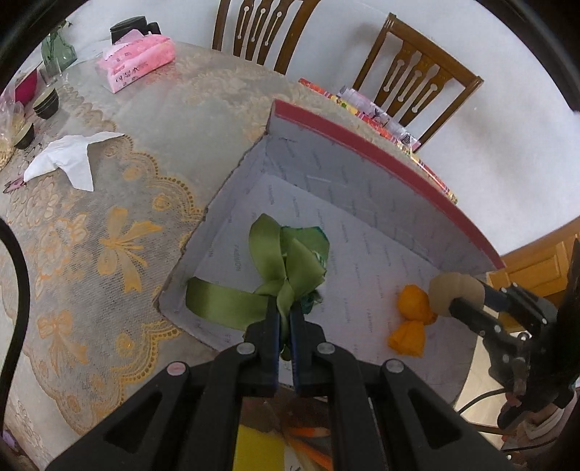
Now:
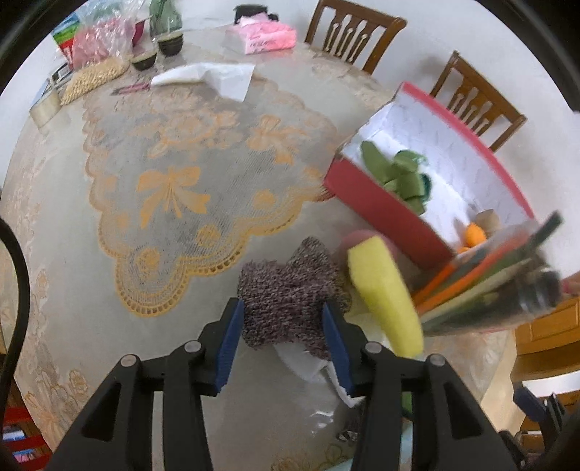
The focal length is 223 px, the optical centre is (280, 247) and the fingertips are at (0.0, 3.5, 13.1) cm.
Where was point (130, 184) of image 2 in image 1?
[34, 330]
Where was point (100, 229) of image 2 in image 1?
[34, 373]
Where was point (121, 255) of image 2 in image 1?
[56, 397]
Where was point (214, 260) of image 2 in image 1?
[110, 405]
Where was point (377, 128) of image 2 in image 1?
[255, 176]
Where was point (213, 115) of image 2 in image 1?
[69, 225]
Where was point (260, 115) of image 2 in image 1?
[108, 211]
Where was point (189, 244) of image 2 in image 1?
[90, 391]
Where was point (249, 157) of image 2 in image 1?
[101, 288]
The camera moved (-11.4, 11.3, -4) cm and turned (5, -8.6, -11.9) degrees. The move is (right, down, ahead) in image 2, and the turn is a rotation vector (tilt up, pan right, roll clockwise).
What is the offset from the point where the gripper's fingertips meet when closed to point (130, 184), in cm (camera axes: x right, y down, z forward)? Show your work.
Match in image 1: (34, 330)
Lens distortion: too large to triangulate
Estimated depth ≈ 18.7 cm
Right of the camera ≈ -15.7 cm
Down from the camera ≈ -6.6 cm
From the fingertips = (right, down, depth) - fingertips = (-15.7, -6.6, 18.7) - (0.0, 3.5, 13.1) = (-15.7, -10.1, 5.6) cm
Would closing now pinch that exact spot? no
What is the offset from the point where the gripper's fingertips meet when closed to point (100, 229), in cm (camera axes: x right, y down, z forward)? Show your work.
Match in image 1: (34, 373)
Lens distortion: too large to triangulate
Estimated depth ≈ 16.5 cm
Right of the camera ≈ -17.6 cm
Down from the camera ≈ -1.8 cm
From the fingertips = (right, down, depth) - fingertips = (-17.6, -1.8, 16.5) - (0.0, 3.5, 13.1) = (-17.6, -5.3, 3.4) cm
Would closing now pinch that exact spot? no
